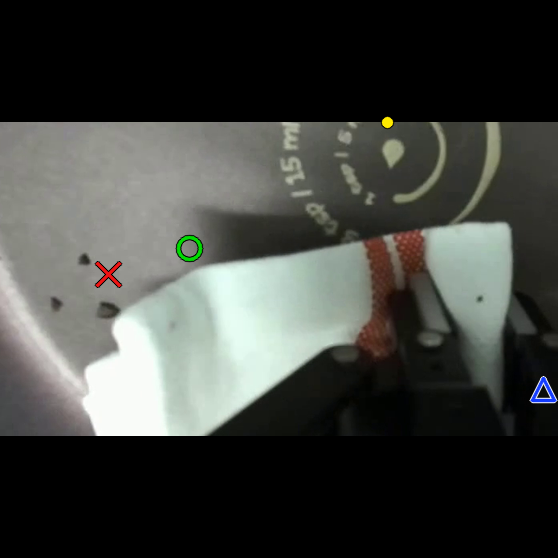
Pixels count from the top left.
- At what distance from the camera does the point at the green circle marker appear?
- About 17.9 cm
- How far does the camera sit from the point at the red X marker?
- About 18.3 cm
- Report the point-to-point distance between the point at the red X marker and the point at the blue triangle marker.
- About 12.7 cm
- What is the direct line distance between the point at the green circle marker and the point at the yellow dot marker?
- About 6.9 cm
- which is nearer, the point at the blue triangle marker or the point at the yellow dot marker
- The point at the blue triangle marker
